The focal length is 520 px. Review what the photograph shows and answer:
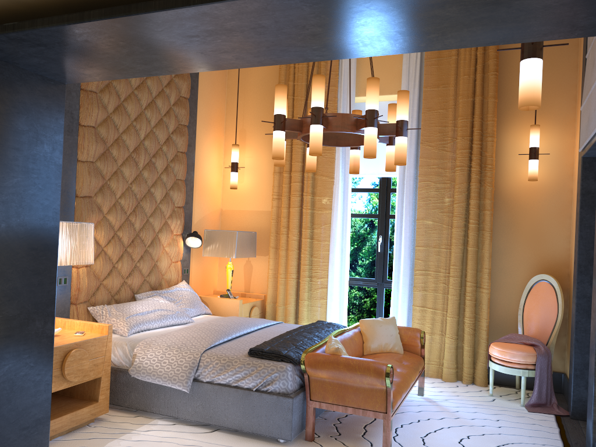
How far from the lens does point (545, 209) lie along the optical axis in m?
5.08

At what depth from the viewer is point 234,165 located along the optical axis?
6127 millimetres

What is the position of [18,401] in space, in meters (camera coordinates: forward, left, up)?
(2.41, 1.30, -0.78)

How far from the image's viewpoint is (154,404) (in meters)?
3.78

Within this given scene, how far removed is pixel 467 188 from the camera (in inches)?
204

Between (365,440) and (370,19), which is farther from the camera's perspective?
(365,440)

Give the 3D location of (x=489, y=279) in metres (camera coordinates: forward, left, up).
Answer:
(5.08, -1.88, -0.45)

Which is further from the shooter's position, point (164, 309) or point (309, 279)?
point (309, 279)

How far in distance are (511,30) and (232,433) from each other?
3018 millimetres

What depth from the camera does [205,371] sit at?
3649mm

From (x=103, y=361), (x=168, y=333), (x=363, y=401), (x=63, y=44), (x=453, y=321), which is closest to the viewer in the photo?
(x=63, y=44)

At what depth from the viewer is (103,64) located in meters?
2.25

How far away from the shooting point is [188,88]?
5.52 metres

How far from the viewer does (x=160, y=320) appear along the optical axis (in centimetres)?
447

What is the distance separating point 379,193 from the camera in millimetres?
5958

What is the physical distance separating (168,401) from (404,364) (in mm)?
1883

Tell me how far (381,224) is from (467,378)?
188 centimetres

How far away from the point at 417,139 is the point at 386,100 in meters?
0.73

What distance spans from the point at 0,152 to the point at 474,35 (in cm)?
200

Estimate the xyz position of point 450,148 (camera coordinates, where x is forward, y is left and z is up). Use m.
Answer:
(5.29, -1.56, 0.88)

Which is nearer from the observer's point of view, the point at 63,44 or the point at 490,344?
the point at 63,44

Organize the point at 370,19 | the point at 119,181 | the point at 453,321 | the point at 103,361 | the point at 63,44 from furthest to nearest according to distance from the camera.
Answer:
1. the point at 453,321
2. the point at 119,181
3. the point at 103,361
4. the point at 63,44
5. the point at 370,19

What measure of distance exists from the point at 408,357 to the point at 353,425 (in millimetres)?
909
